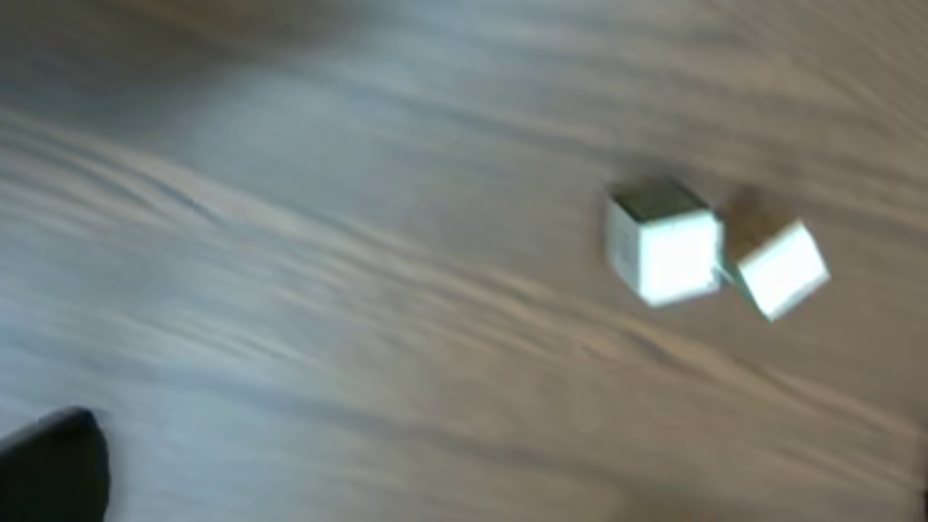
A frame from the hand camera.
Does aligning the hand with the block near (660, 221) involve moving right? yes
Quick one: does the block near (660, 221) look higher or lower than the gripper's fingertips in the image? higher
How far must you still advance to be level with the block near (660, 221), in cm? 16.9
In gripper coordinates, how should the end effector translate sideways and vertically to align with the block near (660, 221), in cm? right 5.4 and down 6.3
